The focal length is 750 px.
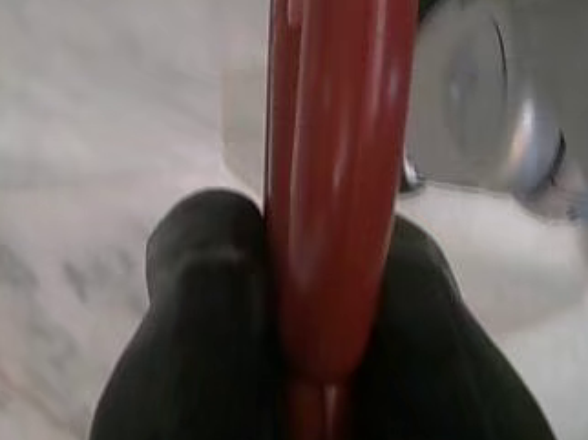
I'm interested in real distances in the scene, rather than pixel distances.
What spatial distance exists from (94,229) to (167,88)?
0.136 metres

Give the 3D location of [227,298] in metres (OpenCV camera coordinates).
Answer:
(-0.006, 0.007, 0.067)

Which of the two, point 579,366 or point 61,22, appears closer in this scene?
point 61,22

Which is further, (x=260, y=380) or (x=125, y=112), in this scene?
(x=125, y=112)

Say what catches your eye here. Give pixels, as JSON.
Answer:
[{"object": "red hanger", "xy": [342, 50]}]

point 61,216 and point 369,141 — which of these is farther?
point 61,216

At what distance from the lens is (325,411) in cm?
6.6

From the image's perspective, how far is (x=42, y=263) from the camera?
0.624m

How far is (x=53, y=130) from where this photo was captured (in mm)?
592

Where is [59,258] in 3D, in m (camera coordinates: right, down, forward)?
(-0.200, 0.034, 0.624)

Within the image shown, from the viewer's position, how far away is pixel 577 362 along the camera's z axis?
713mm

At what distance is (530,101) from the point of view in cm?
24.2

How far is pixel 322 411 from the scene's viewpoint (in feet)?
0.218

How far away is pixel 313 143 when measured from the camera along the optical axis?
0.061 meters

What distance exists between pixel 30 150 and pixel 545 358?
19.48 inches

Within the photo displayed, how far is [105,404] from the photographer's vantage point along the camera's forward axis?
0.068 metres

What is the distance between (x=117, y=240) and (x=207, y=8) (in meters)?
0.209
